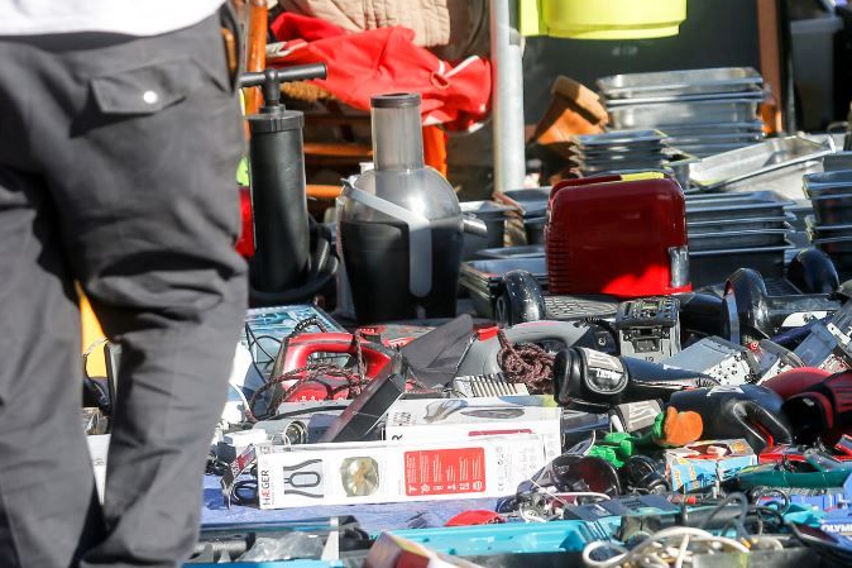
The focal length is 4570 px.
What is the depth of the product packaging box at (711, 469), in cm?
818.7
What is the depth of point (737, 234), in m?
11.180
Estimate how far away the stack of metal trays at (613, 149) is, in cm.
1238.3
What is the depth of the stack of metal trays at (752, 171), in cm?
1228.9
